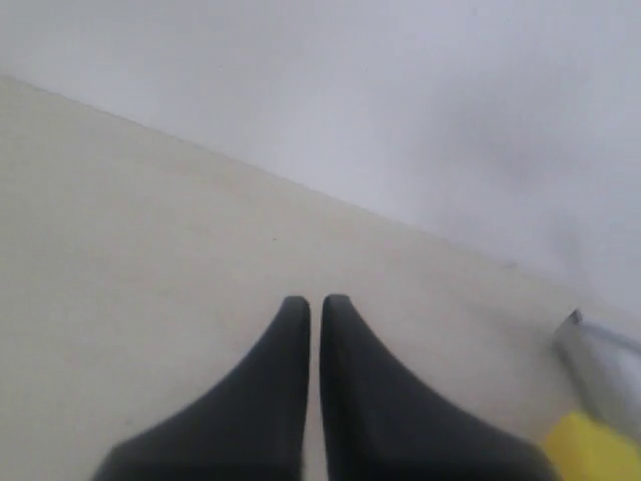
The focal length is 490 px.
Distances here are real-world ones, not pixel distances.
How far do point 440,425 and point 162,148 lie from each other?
61.0 centimetres

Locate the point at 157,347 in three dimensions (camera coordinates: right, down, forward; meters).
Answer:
(-0.115, 0.093, 0.356)

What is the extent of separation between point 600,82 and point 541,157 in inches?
4.27

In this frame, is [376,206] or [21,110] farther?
[376,206]

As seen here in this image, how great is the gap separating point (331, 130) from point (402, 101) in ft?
0.318

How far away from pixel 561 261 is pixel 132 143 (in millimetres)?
613

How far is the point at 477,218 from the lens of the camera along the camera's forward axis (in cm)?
69.6

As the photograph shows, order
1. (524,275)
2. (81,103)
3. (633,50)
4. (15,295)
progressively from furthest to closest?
(524,275), (81,103), (633,50), (15,295)

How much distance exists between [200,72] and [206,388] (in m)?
0.408

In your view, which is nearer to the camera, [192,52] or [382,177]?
[192,52]

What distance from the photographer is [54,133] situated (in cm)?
55.8

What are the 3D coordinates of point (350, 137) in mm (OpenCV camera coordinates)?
(41, -105, 646)

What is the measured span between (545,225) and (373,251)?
271 millimetres

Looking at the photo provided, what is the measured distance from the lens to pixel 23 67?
0.623m

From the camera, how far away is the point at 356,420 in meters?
0.064

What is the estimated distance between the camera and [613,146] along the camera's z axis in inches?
24.93

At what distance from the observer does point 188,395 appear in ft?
1.088

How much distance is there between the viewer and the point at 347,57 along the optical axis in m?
0.593

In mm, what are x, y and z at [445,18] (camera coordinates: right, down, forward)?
(143, -226, 563)

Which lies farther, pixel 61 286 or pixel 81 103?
pixel 81 103

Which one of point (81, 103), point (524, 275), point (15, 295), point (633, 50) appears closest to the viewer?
point (15, 295)

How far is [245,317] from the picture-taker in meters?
0.416

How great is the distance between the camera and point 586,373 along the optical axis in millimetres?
534
